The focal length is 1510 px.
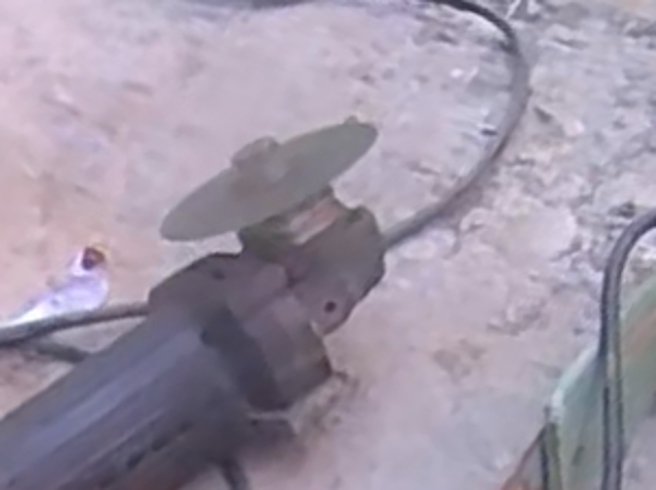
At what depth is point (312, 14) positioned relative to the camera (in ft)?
2.848

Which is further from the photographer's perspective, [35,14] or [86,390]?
[35,14]

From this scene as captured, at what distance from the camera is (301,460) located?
60.3cm

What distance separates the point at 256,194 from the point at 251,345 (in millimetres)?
63

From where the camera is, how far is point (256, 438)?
571mm

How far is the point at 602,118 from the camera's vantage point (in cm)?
76.8

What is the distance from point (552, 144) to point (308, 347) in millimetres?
242

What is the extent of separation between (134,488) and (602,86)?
0.364 m

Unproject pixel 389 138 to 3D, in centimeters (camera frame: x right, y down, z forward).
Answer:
(3.1, -5.4, 76.6)

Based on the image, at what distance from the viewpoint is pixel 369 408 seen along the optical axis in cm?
62.1

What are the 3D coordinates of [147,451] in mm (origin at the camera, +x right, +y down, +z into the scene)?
(-65, 75, 549)

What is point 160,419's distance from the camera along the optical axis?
55.1cm

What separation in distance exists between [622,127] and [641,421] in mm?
211

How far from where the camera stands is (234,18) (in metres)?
0.868

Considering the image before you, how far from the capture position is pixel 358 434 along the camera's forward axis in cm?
60.9

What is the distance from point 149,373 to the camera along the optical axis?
55.4 cm

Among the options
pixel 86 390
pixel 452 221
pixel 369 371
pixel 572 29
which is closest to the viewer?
pixel 86 390

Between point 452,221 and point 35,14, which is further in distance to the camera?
point 35,14

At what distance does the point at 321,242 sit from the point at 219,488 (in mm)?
103

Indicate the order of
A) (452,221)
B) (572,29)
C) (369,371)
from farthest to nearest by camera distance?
(572,29) → (452,221) → (369,371)

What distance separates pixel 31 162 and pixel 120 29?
132mm

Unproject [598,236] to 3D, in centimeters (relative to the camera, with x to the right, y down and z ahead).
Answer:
(12.6, -0.4, 70.0)

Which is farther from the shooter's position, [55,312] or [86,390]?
[55,312]
